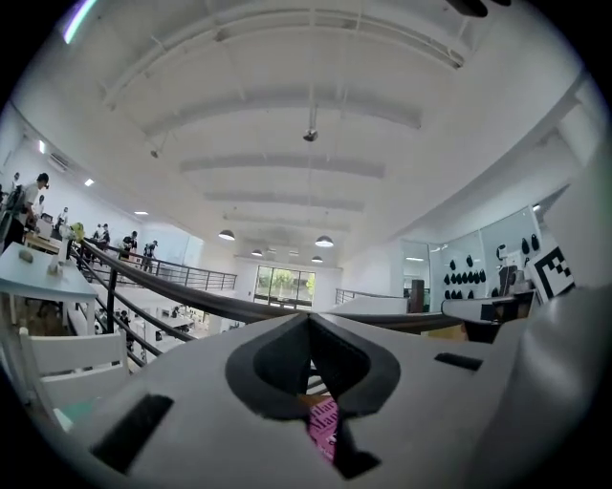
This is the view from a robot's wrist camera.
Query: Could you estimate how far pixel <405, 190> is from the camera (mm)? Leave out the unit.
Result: 2244
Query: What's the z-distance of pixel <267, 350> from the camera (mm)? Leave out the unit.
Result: 63
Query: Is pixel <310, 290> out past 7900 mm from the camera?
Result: Nope.
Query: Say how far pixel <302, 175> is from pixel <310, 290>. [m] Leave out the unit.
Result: 4.431
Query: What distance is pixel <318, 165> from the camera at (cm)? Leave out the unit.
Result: 309.0
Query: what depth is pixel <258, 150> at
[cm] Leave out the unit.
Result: 277.7
